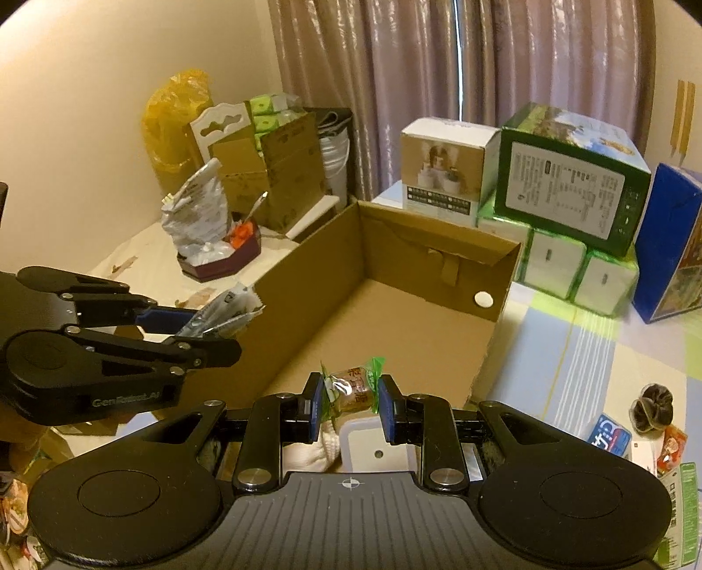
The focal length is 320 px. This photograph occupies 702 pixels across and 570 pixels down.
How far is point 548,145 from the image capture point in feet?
1.026

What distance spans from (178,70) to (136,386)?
177.8 centimetres

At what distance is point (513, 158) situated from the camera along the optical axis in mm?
354

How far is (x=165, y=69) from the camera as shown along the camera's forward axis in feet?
3.648

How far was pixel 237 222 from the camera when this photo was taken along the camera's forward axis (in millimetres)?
1201

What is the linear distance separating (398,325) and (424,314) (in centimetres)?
3.9

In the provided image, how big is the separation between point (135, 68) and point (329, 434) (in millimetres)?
1710

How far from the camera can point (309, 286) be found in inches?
15.36

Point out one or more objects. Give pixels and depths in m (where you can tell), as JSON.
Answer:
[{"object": "green carton", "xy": [682, 496]}, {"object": "white lidded container", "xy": [380, 452], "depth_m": 0.279}, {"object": "blue packet", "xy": [612, 432], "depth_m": 0.242}, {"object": "small green-ended wrapped snack", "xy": [351, 390]}, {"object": "dark pouch", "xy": [654, 406]}]

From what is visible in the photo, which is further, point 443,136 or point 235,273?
point 235,273

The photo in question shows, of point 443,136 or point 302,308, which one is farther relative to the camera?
point 443,136

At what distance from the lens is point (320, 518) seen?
1.85 inches

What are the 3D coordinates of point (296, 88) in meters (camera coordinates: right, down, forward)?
(-0.310, -1.265, 1.618)

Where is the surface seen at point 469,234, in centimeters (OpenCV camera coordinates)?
(13.5, -7.8, 34.7)

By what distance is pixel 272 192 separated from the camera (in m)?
1.134

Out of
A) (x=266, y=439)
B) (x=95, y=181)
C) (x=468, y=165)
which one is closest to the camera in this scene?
(x=266, y=439)

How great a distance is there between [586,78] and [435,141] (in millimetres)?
1107

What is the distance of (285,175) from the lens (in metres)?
1.181
